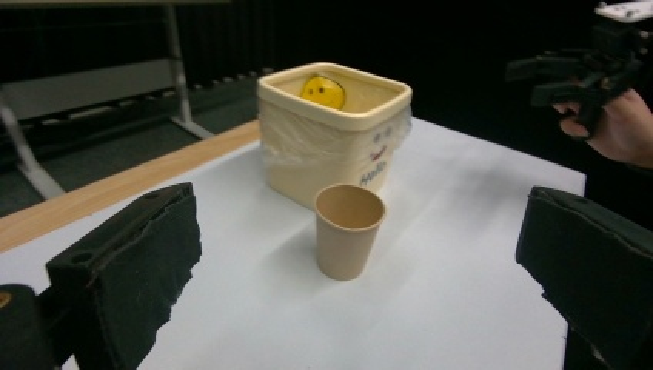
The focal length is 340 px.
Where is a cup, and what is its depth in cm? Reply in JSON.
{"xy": [348, 230], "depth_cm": 30.4}
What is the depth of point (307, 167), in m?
0.41
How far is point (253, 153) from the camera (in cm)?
56.5
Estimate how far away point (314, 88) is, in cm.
50.7
